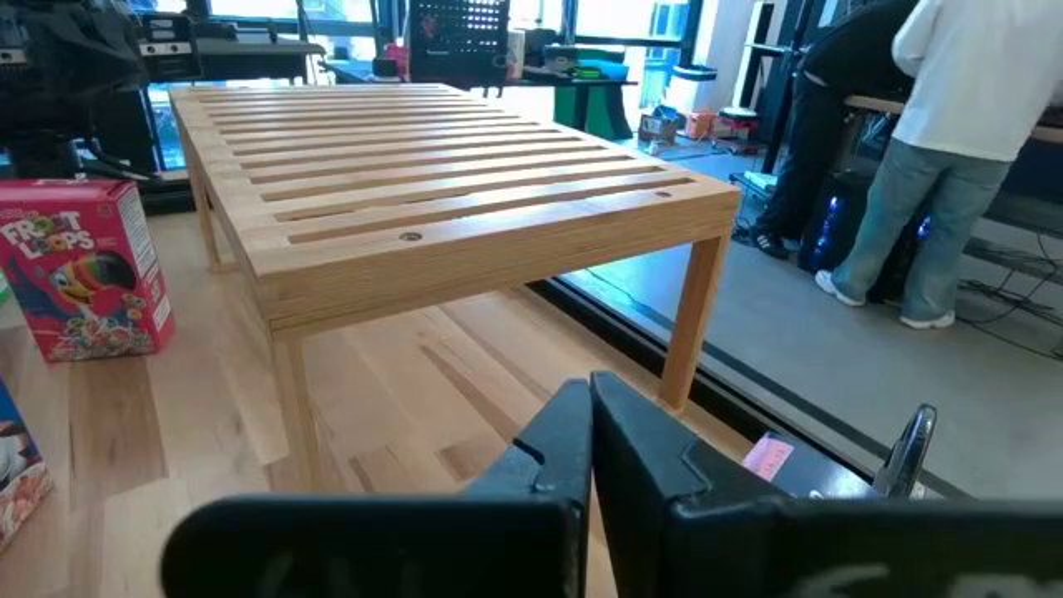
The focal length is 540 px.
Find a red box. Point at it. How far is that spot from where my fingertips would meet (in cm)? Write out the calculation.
Where the fingertips would meet: pixel (592, 390), depth ≈ 10.9 cm
Red box: pixel (78, 263), depth ≈ 36.1 cm
Forward = object depth − fingertip depth = 36.1 − 10.9 = 25.2 cm
Right of the fingertips ≈ -32.4 cm
Down from the fingertips ≈ -4.2 cm
Distance = √(forward² + right² + down²) = √(25.2² + (-32.4)² + (-4.2)²) = 41.3 cm
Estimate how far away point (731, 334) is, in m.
2.199
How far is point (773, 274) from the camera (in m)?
2.765
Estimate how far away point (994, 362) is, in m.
2.131
